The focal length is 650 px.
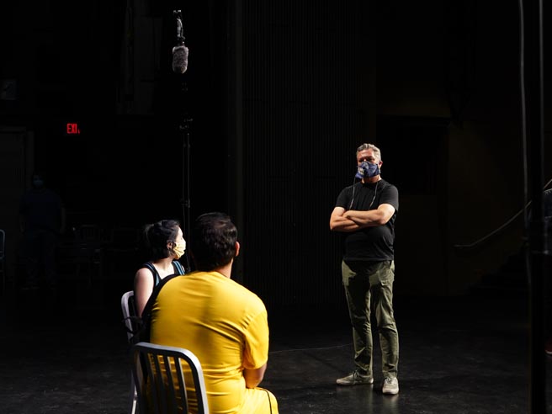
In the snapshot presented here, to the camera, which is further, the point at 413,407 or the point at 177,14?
the point at 177,14

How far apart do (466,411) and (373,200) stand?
4.64ft

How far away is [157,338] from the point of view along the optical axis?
2.18 meters

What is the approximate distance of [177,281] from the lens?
2.21m

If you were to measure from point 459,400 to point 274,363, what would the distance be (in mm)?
1549

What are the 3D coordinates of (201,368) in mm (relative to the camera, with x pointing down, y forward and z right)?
(515, 2048, -237)

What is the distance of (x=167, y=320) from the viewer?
7.08 feet

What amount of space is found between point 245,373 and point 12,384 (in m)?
2.90

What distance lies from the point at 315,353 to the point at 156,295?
3.37 m

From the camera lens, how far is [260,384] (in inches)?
179

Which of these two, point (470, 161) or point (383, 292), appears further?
point (470, 161)

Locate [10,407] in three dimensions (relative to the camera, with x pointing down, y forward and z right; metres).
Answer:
(1.24, 3.96, -1.64)

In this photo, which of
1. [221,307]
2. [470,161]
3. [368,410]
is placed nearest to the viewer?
[221,307]

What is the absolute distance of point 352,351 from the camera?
5.55 meters

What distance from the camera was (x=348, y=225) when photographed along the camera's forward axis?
13.9 ft

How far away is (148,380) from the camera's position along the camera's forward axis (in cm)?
215

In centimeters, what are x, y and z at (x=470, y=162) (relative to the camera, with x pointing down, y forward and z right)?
(-66, 973, 292)

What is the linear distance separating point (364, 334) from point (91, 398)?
1833 millimetres

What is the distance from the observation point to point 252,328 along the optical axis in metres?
2.14

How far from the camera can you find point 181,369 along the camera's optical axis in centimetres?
200

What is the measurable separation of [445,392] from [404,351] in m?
1.29

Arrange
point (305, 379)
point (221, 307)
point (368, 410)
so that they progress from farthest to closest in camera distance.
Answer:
point (305, 379), point (368, 410), point (221, 307)

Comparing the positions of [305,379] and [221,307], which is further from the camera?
[305,379]
